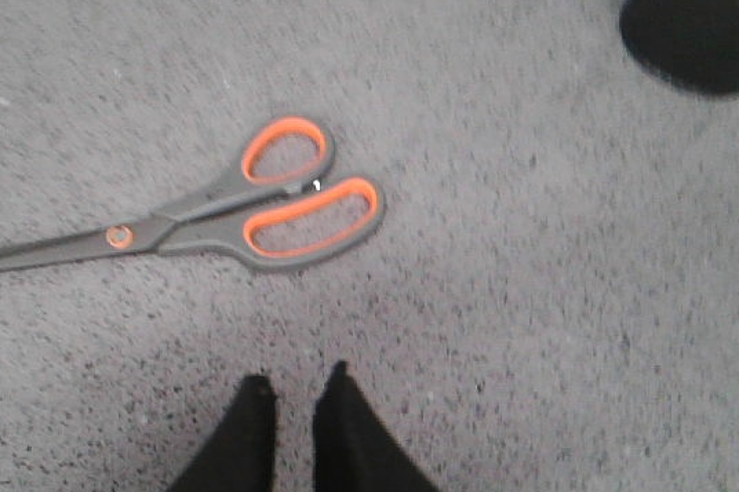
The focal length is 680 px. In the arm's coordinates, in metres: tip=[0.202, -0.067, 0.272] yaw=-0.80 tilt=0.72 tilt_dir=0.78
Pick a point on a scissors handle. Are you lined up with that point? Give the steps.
Scissors handle: at (229, 234)
Spot straight below the gripper: (296, 424)
Offset right in the picture ≈ -0.027 m
Offset up in the picture ≈ 0.094 m
Picture right, in the arm's axes = (cos(yaw), sin(yaw)) = (cos(-0.80), sin(-0.80)) = (0.697, -0.717)
Picture up, in the arm's axes = (-sin(yaw), cos(yaw)) = (0.717, 0.697)
Move = offset right × picture right + offset up × picture up = -0.027 × (0.697, -0.717) + 0.094 × (0.717, 0.697) = (0.049, 0.085) m
Goal = tip + move = (0.202, -0.067) + (0.049, 0.085) = (0.251, 0.018) m
Length of the move = √(0.049² + 0.085²) = 0.098 m
Lined up (within 0.02 m)? 0.098 ≥ 0.02, so no
